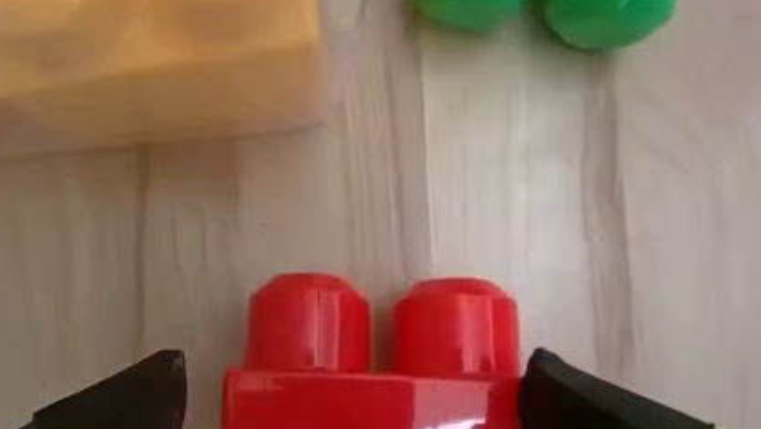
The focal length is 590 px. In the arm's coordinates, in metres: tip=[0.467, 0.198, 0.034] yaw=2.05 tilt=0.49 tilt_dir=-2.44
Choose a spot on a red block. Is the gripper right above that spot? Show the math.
Red block: at (376, 380)
Spot straight below the gripper: (358, 370)
Error right in the picture ≈ 0.004 m
Error up in the picture ≈ -0.002 m
Picture right, in the arm's axes = (cos(yaw), sin(yaw)) = (cos(2.05), sin(2.05)) = (-0.461, 0.887)
Picture up, in the arm's axes = (-sin(yaw), cos(yaw)) = (-0.887, -0.461)
Move = error right * picture right + error up * picture up = 0.004 * (-0.461, 0.887) + (-0.002) * (-0.887, -0.461) = (0.000, 0.004) m
Target = tip + move = (0.467, 0.198) + (0.000, 0.004) = (0.467, 0.202) m
Distance to move = sqrt(0.000^2 + 0.004^2) = 0.004 m
Lined up (within 0.02 m)? 0.004 < 0.02, so yes
